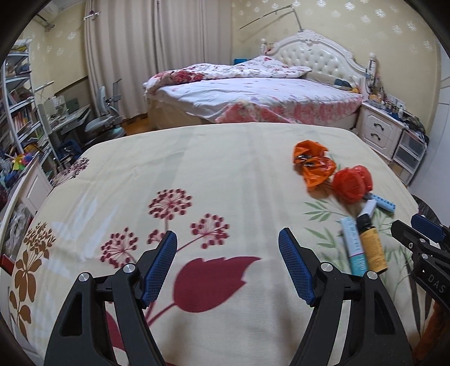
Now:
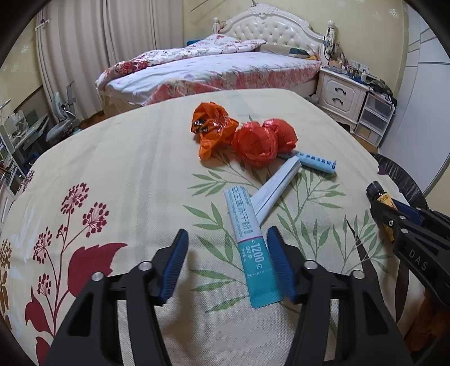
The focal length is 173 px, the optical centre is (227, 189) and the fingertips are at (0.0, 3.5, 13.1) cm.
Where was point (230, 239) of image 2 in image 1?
[341, 254]
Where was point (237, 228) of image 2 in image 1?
[350, 246]
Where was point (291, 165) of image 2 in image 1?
[372, 205]
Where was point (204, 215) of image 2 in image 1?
[322, 237]
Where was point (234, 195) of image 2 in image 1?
[348, 223]
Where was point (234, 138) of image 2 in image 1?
[335, 177]
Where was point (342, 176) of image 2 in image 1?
[397, 214]
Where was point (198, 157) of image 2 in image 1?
[305, 187]
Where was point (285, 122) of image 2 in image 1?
[366, 169]
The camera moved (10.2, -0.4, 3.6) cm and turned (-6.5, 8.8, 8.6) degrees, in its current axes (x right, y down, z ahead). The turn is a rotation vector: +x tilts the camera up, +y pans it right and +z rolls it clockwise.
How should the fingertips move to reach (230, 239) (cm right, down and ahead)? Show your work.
Same point in image 1: (341, 254)
Lens distortion: too large to triangulate
Depth by eye ≈ 13.2 cm
Right of the camera = (x - centre x) * depth / focal length = (230 - 227) * 13.2 / 173 = 0.2 cm
Down from the camera = (y - centre y) * depth / focal length = (239 - 189) * 13.2 / 173 = 3.8 cm
From the fingertips = (right, down, depth) - fingertips = (0.2, 3.8, 13.2) - (0.0, 3.5, 13.1) = (0.2, 0.3, 0.1) cm
Between the fingers? yes
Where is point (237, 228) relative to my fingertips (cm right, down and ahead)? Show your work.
Same point in image 1: (350, 246)
Lens distortion: too large to triangulate
Depth by eye ≈ 12.7 cm
Right of the camera = (x - centre x) * depth / focal length = (237 - 227) * 12.7 / 173 = 0.7 cm
Down from the camera = (y - centre y) * depth / focal length = (228 - 189) * 12.7 / 173 = 2.9 cm
From the fingertips = (right, down, depth) - fingertips = (0.7, 2.9, 12.7) - (0.0, 3.5, 13.1) = (0.7, -0.6, -0.4) cm
Between the fingers? yes
